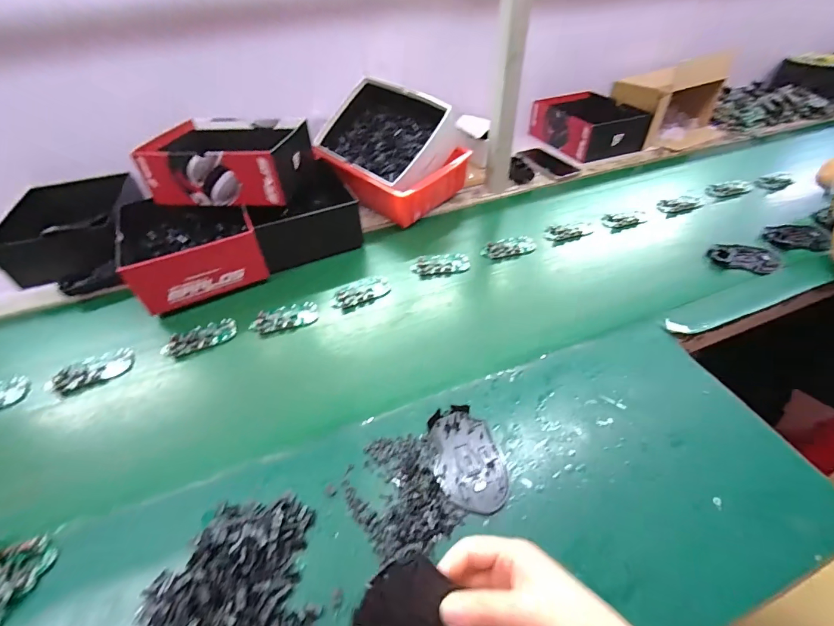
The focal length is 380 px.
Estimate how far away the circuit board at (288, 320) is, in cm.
58.2
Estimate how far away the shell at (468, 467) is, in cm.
41.5
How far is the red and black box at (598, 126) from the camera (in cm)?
98.4
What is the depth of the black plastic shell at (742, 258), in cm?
64.6
